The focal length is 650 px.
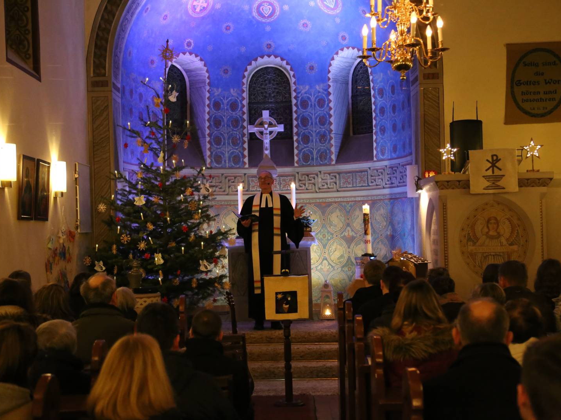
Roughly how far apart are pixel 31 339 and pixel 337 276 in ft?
35.6

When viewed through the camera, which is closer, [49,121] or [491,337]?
[491,337]

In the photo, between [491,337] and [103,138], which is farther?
[103,138]

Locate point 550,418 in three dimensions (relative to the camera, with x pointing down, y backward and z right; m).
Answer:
(0.54, -1.66, 0.69)

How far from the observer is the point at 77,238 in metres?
9.39

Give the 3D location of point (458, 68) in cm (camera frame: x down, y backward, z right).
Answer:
(-216, -989, 272)

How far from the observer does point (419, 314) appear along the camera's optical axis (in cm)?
348

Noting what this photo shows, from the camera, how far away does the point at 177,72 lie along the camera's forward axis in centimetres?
1353

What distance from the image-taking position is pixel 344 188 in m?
13.1

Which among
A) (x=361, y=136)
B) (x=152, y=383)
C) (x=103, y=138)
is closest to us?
(x=152, y=383)

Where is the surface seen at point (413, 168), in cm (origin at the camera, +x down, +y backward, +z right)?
(-66, -1024, 211)

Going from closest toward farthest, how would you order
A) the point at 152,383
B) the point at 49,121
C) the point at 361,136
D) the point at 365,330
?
the point at 152,383 < the point at 365,330 < the point at 49,121 < the point at 361,136

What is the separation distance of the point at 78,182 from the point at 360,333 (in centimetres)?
674

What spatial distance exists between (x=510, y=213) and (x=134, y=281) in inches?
189

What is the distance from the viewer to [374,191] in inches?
500

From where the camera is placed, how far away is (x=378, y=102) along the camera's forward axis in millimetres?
12669

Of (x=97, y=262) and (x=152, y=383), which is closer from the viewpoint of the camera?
(x=152, y=383)

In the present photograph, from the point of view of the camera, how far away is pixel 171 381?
109 inches

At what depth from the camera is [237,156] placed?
1362 cm

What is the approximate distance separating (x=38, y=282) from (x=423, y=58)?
20.3 ft

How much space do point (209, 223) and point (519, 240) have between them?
6367 millimetres

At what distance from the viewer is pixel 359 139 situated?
13.3 m

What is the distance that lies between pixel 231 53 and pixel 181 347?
921 cm
